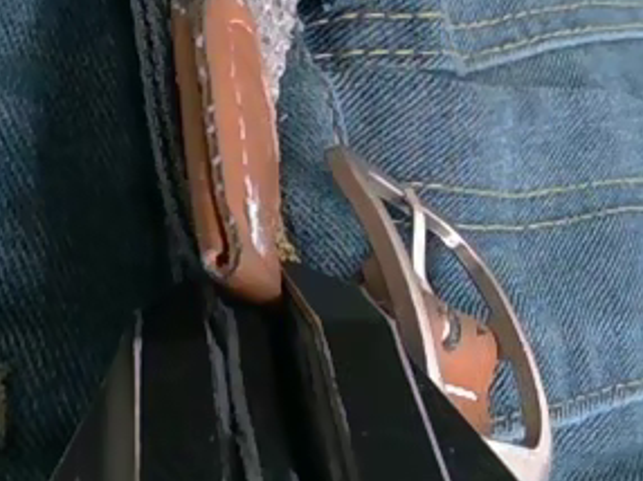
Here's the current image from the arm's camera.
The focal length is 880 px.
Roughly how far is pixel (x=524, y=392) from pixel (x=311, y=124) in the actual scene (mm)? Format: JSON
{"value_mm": 46}
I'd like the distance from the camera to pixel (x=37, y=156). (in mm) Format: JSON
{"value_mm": 95}
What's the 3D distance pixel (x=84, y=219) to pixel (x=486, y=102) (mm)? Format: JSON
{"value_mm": 75}
